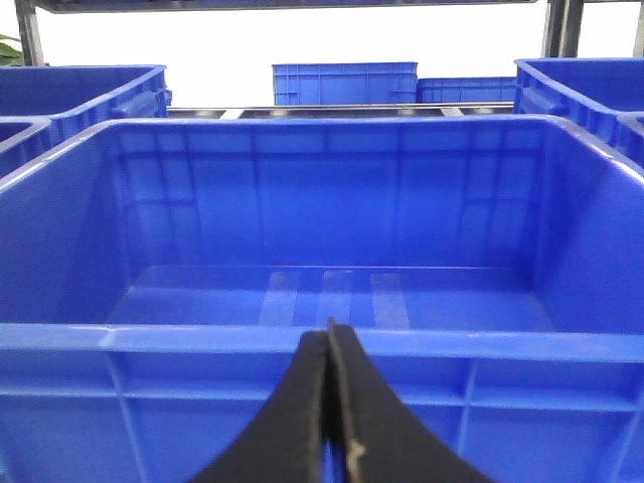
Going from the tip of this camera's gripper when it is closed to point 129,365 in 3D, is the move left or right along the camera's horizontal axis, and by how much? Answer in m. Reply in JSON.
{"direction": "left", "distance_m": 0.078}

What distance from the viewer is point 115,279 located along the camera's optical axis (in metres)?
0.475

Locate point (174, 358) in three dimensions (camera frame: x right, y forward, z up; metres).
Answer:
(-0.056, 0.194, -0.050)

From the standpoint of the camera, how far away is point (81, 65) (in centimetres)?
78.7

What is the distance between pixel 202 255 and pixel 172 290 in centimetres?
5.1

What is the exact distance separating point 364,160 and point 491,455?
12.18 inches

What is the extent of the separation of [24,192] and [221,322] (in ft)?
0.626

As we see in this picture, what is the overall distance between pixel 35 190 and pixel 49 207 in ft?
0.064

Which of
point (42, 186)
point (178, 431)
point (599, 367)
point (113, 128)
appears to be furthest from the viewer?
point (113, 128)

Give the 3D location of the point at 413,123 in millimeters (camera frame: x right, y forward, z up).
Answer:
(87, 457, 98)

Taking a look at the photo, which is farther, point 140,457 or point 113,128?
point 113,128

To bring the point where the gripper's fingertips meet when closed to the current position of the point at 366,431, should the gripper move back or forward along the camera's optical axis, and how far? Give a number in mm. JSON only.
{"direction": "back", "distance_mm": 43}

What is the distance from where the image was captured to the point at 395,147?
46.8 cm

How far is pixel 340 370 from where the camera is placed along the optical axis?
9.1cm

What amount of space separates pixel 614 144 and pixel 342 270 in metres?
0.282

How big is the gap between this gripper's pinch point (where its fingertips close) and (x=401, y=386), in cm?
9.0

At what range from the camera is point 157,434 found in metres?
0.214

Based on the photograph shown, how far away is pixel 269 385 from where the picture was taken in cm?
19.7

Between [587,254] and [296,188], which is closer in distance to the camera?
[587,254]

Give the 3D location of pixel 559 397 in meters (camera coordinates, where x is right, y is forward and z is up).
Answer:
(0.094, 0.195, -0.065)

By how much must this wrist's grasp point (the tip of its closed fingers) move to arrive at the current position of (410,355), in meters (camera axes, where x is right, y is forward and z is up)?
(0.030, 0.065, -0.014)

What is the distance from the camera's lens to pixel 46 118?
0.487 meters

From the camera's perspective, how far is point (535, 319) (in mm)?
446

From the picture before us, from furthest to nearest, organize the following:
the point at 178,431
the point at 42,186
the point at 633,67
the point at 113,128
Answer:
the point at 633,67 > the point at 113,128 > the point at 42,186 > the point at 178,431

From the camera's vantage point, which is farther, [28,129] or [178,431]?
[28,129]

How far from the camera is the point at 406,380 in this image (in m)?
0.195

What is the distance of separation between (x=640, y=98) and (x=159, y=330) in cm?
82.0
